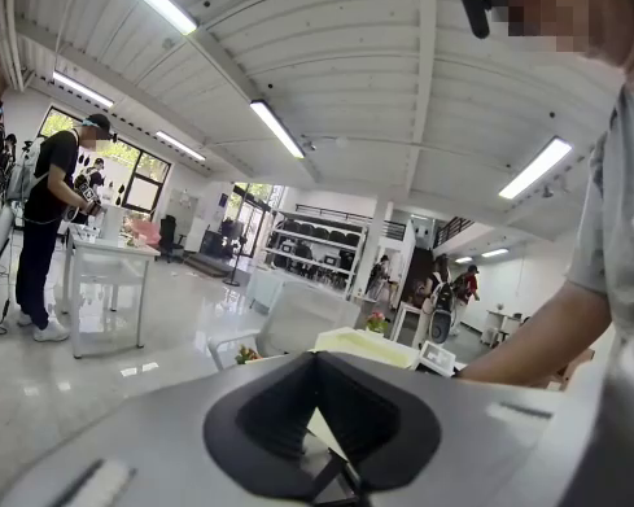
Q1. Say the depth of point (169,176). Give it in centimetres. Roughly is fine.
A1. around 394 centimetres

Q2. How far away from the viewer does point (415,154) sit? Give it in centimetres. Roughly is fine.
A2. around 229 centimetres

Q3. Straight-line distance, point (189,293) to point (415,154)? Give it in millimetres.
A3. around 3911 millimetres

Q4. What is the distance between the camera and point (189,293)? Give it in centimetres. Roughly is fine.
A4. around 277 centimetres

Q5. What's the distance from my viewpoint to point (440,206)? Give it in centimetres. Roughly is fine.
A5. around 337 centimetres

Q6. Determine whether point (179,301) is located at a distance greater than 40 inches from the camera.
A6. yes

